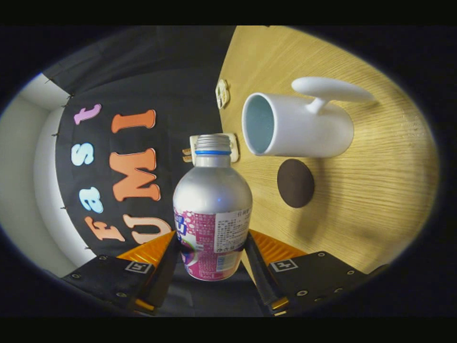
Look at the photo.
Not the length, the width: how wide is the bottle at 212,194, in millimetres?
59
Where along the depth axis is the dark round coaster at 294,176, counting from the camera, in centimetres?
23.0
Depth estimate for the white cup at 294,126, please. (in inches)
4.4
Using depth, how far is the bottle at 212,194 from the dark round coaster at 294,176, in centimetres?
19.1
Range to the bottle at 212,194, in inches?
4.0
